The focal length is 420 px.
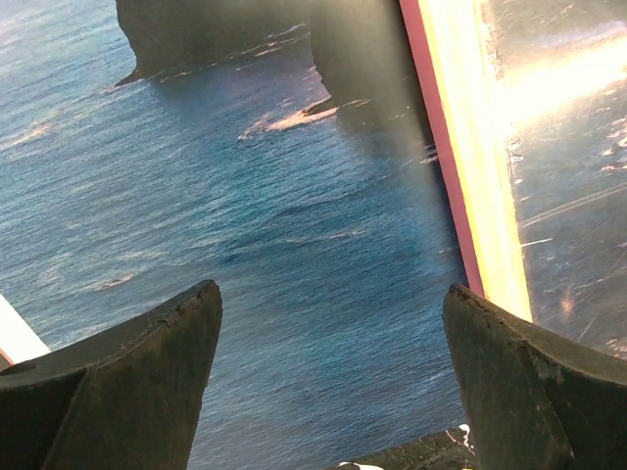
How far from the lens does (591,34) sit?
0.427 ft

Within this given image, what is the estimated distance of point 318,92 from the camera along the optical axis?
13.7 centimetres

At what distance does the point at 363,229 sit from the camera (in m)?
0.16

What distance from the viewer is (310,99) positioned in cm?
13.8

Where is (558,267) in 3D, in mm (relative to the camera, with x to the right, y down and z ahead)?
(100, 13, 166)

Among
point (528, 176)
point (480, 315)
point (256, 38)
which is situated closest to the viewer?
point (480, 315)

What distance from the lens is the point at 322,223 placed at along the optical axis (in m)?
0.16

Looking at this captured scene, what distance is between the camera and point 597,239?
16.1 centimetres

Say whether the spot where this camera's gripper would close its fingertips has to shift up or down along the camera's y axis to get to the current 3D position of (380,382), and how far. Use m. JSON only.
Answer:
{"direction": "down", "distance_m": 0.048}

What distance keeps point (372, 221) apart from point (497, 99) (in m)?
0.06

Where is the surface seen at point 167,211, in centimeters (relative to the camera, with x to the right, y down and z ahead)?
(-5.1, -0.8, 15.3)

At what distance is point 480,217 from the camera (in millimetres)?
156

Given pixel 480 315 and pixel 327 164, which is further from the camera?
pixel 327 164

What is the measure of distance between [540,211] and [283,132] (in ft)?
0.33

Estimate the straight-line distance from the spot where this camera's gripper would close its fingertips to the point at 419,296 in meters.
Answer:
0.04

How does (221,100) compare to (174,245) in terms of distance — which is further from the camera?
(174,245)

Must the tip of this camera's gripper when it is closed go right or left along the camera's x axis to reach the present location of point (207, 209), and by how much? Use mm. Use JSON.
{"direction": "left", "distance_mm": 44}

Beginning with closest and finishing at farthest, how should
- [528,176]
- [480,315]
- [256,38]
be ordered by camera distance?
[480,315], [256,38], [528,176]

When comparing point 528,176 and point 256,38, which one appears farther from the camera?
point 528,176

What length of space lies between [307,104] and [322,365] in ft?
0.36

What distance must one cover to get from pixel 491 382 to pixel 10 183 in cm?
16.1

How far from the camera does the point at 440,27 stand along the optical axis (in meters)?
0.13

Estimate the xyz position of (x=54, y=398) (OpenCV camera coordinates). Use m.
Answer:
(-0.038, 0.024, 0.064)

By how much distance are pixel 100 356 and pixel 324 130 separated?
94 millimetres

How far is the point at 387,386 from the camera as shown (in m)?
0.19

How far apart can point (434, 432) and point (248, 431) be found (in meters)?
0.09

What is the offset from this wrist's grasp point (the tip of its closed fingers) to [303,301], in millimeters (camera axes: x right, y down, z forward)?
(-10, 7, 21)
